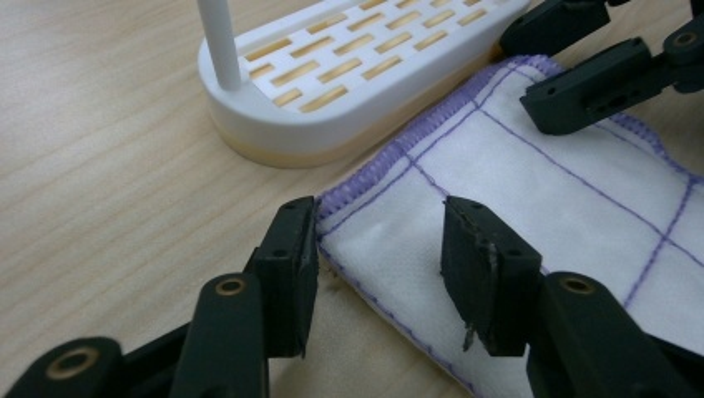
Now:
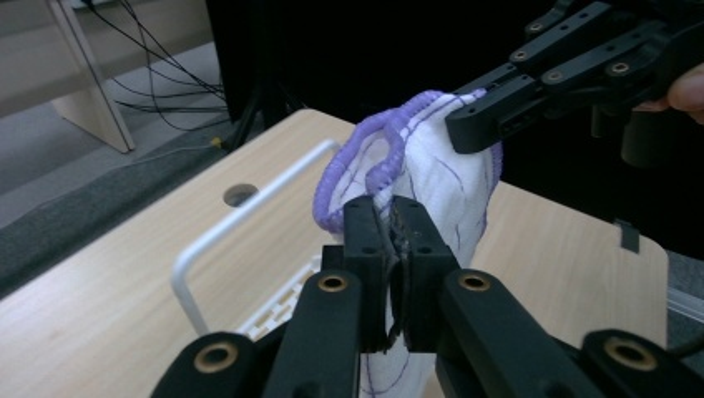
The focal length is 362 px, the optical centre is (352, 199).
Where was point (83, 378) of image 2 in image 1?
out of view
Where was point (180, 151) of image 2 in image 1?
out of view
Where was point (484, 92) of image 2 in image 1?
moved
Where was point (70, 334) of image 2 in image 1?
out of view
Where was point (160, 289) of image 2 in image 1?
out of view
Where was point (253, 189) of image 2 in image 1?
out of view
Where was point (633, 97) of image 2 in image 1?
moved
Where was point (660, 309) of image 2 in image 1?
out of view
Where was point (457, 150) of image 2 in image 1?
moved
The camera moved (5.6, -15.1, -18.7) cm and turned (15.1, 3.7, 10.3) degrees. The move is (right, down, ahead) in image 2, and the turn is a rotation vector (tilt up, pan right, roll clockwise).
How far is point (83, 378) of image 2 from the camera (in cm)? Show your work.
Match in image 1: out of view, so can't triangulate
Depth ≈ 32.6 cm
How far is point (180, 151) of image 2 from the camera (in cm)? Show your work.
Match in image 1: out of view, so can't triangulate
Depth ≈ 159.6 cm
